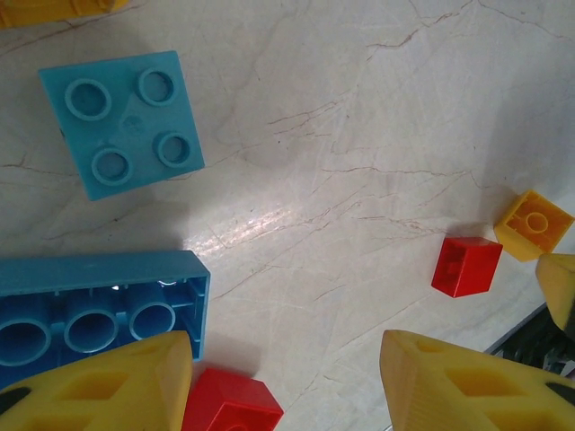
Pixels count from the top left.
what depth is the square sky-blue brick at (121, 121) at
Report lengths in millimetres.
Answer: 87 mm
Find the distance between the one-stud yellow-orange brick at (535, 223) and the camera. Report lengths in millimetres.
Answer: 231 mm
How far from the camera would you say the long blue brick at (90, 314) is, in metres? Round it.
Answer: 0.10 m
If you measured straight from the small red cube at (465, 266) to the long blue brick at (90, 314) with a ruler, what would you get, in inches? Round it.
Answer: 7 in
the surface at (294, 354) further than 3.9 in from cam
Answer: yep
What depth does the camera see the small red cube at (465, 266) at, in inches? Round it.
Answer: 8 in
